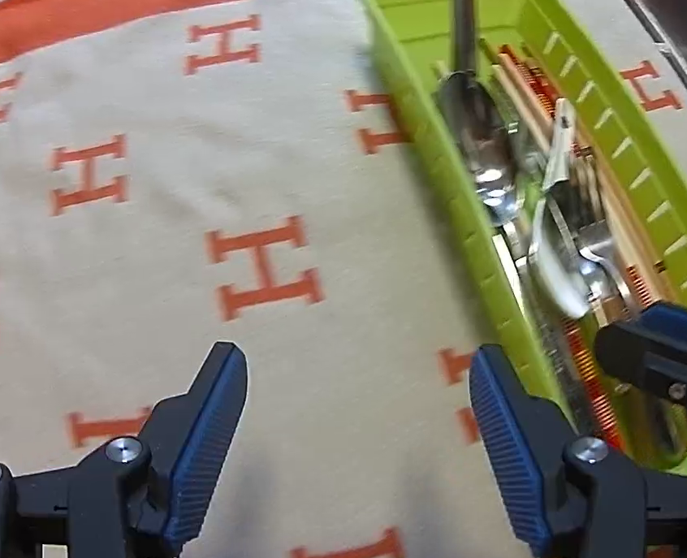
Of the pair the surface at (49, 456) and the surface at (563, 443), the one farther out is the surface at (49, 456).
The offset in depth of the surface at (107, 60) relative to the tray located at (429, 129) is 58 mm.
The z-distance from the camera to the surface at (680, 11) is 547 mm.
Seen from the camera, the surface at (256, 531) lies at a depth of 190 mm.
The estimated depth of the surface at (386, 378) from the camera is 214 mm.
